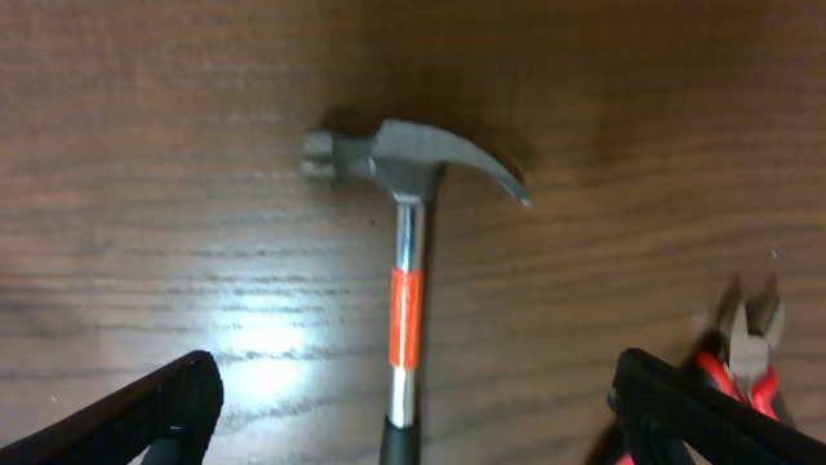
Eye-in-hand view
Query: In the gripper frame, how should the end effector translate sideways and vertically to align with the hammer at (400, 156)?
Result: left: 0.003 m, then up: 0.040 m
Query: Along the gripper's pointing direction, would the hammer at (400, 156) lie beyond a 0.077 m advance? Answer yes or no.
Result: no
